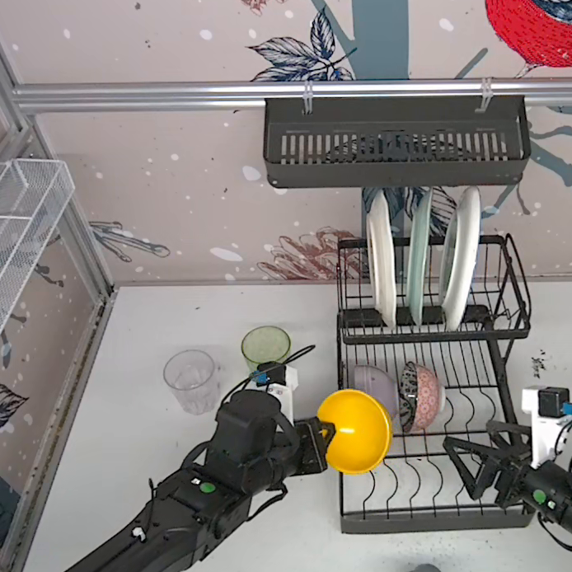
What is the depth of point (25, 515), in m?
0.975
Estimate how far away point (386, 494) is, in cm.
92.1
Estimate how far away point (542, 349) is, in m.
1.121
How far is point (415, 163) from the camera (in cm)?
107.9
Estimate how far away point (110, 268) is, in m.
1.248
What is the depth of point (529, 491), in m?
0.689
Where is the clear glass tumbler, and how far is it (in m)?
(191, 374), 1.049 m
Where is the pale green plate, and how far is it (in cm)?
(419, 240), 77.7 cm
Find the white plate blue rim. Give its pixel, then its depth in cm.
(461, 264), 77.4 cm
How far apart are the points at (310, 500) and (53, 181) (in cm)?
61.8
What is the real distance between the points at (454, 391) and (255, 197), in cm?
51.6
